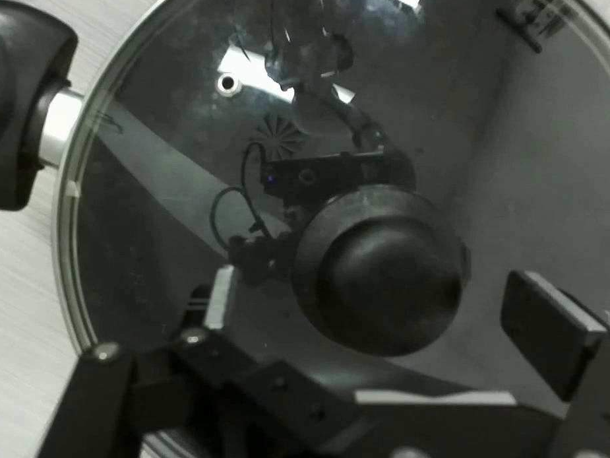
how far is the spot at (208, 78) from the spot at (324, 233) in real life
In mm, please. 74 millimetres
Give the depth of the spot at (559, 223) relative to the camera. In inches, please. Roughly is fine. 8 inches
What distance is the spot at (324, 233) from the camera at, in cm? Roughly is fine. 16 centimetres
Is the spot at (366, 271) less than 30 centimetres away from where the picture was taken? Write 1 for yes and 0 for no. 1
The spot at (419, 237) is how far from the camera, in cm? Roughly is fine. 15 centimetres
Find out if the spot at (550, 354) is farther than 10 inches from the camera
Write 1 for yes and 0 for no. 0
